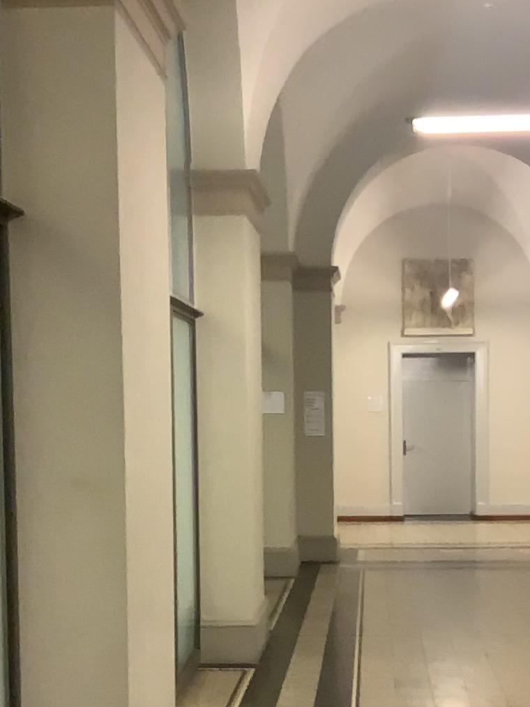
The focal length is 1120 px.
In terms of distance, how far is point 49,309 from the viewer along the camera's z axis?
3.47 meters

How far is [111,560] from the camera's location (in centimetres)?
351

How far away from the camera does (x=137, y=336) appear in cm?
367

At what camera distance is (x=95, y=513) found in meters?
3.51

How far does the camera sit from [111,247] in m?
3.59

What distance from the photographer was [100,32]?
3553 millimetres
